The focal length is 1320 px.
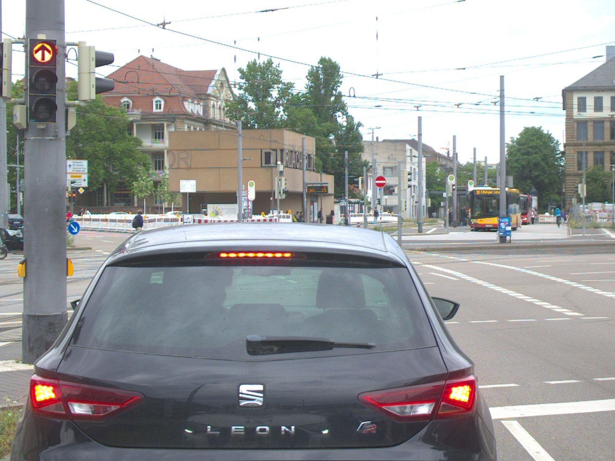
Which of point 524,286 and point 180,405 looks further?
point 524,286

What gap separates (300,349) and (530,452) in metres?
4.36

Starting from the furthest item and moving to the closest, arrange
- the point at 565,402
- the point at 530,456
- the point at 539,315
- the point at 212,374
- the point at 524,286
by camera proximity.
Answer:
the point at 524,286 → the point at 539,315 → the point at 565,402 → the point at 530,456 → the point at 212,374

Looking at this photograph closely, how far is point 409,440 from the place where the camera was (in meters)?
4.20

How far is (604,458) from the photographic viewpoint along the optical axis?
27.2 ft

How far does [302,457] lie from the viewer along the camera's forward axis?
418cm

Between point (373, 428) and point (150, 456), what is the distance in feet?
2.37

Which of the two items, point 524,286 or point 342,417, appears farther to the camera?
point 524,286

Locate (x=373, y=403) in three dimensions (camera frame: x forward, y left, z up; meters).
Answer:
(4.22, -0.21, -0.55)

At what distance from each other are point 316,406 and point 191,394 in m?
0.40

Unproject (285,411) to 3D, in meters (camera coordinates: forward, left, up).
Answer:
(4.19, 0.07, -0.57)

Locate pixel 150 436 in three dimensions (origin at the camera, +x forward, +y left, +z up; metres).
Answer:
(4.18, 0.50, -0.65)

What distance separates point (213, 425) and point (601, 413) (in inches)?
259

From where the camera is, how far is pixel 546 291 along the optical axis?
84.6ft

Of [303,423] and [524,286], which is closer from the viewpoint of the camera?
[303,423]

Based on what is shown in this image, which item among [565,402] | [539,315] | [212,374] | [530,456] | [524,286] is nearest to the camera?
[212,374]

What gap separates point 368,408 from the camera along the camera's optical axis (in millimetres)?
4233

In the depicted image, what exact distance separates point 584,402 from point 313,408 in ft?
23.4

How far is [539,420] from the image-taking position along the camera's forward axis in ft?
32.1

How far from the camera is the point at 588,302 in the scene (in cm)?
2293

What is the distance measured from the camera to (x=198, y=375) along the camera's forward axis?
168 inches

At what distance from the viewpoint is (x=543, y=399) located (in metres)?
11.0

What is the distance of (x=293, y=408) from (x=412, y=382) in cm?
42
